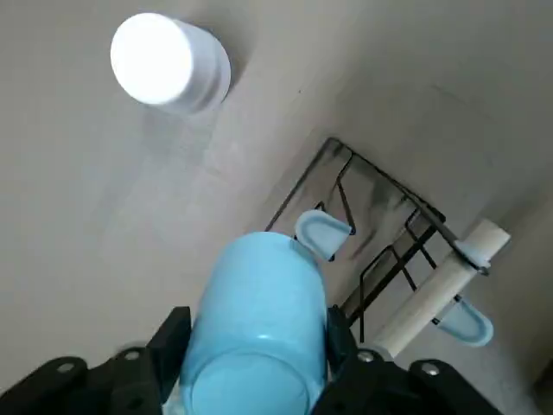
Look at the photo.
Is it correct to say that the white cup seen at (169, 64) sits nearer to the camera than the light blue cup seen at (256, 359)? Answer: No
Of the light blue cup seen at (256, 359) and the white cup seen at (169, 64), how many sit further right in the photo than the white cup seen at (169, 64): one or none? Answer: One
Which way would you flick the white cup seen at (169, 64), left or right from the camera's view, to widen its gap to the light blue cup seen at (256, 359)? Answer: Left
